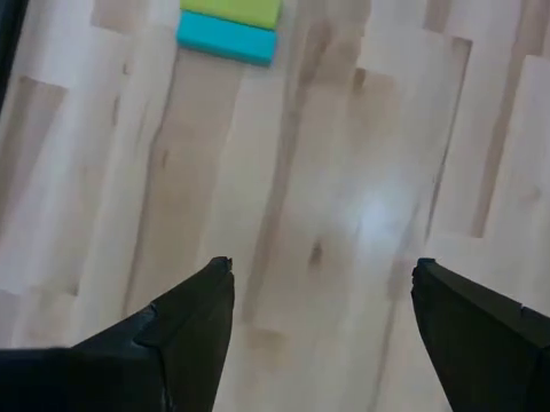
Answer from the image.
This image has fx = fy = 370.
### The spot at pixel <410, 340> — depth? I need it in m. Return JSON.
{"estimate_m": 0.291}

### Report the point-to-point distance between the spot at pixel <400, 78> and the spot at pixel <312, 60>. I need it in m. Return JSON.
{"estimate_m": 0.073}

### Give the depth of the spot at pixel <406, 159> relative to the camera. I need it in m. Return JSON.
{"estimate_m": 0.294}

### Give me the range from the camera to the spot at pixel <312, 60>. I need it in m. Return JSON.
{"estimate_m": 0.300}

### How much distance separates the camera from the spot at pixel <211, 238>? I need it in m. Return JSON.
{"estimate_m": 0.301}

